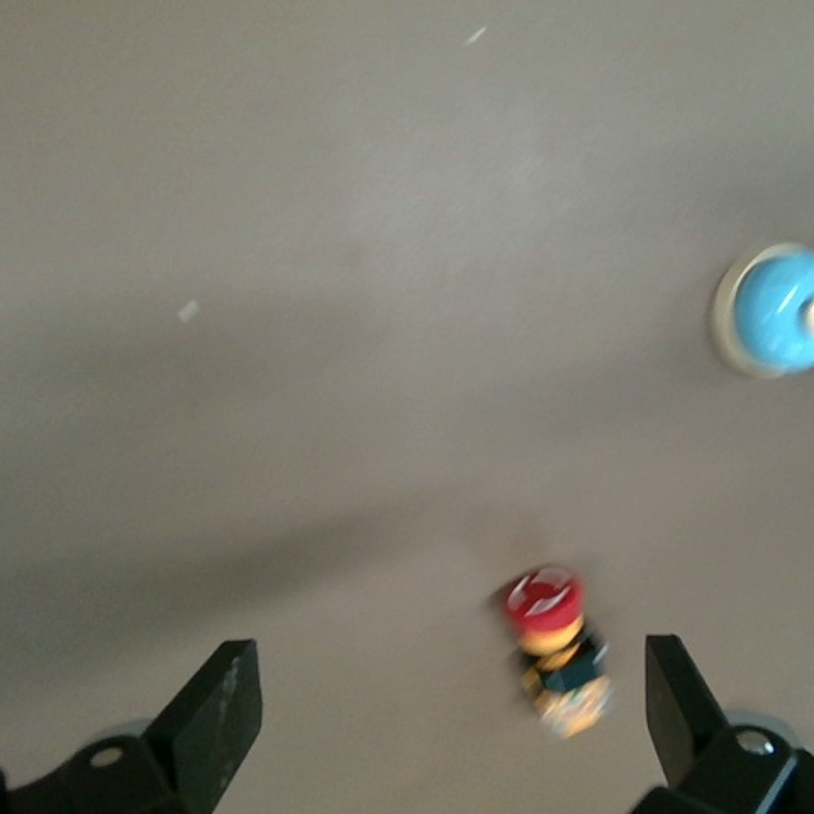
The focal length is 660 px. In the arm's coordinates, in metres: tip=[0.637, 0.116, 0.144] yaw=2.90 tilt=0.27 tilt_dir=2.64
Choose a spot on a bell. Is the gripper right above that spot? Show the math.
Bell: pixel (784, 312)
Going straight down, the gripper lands at: (385, 482)
Offset right in the image ≈ 0.186 m
Offset up in the image ≈ 0.076 m
Image right, in the arm's axes = (cos(yaw), sin(yaw)) = (cos(2.90), sin(2.90)) = (-0.971, 0.239)
Image up, in the arm's axes = (-sin(yaw), cos(yaw)) = (-0.239, -0.971)
Move = offset right × image right + offset up × image up = 0.186 × (-0.971, 0.239) + 0.076 × (-0.239, -0.971) = (-0.199, -0.029) m
New position = tip + move = (0.637, 0.116) + (-0.199, -0.029) = (0.438, 0.087) m
Distance to move = √((-0.199)² + (-0.029)²) = 0.201 m
Lined up (within 0.02 m)? 0.201 ≥ 0.02, so no
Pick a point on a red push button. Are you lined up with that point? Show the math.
Red push button: pixel (550, 653)
Going straight down, the gripper lands at: (385, 482)
Offset right in the image ≈ 0.073 m
Offset up in the image ≈ -0.087 m
Image right, in the arm's axes = (cos(yaw), sin(yaw)) = (cos(2.90), sin(2.90)) = (-0.971, 0.239)
Image up, in the arm's axes = (-sin(yaw), cos(yaw)) = (-0.239, -0.971)
Move = offset right × image right + offset up × image up = 0.073 × (-0.971, 0.239) + (-0.087) × (-0.239, -0.971) = (-0.050, 0.102) m
New position = tip + move = (0.637, 0.116) + (-0.050, 0.102) = (0.587, 0.218) m
Distance to move = √((-0.050)² + 0.102²) = 0.114 m
Lined up (within 0.02 m)? 0.114 ≥ 0.02, so no
